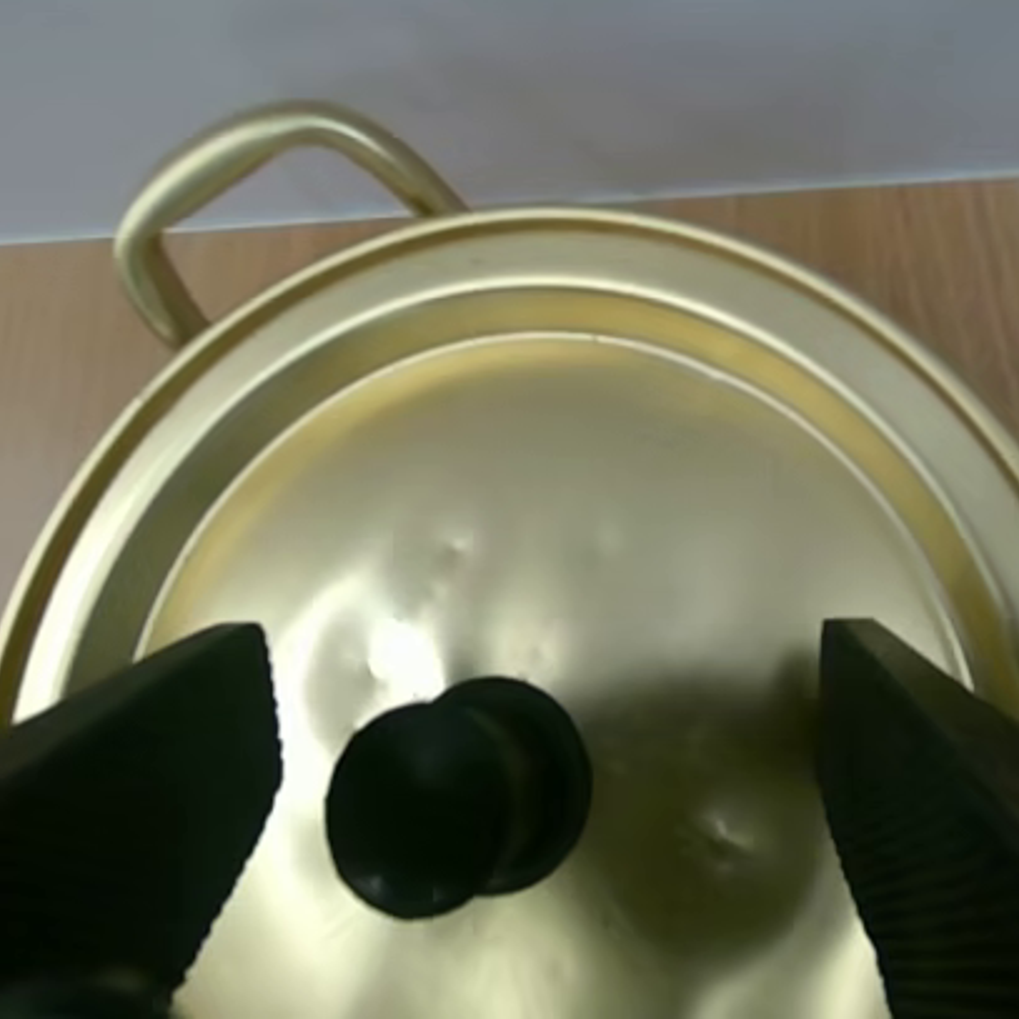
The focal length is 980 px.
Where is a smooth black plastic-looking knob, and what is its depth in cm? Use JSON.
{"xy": [461, 789], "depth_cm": 11.2}
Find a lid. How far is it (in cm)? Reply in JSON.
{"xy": [587, 469], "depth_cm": 14.4}
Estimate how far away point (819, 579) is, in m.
0.135
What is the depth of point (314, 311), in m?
0.153
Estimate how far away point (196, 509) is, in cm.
15.5
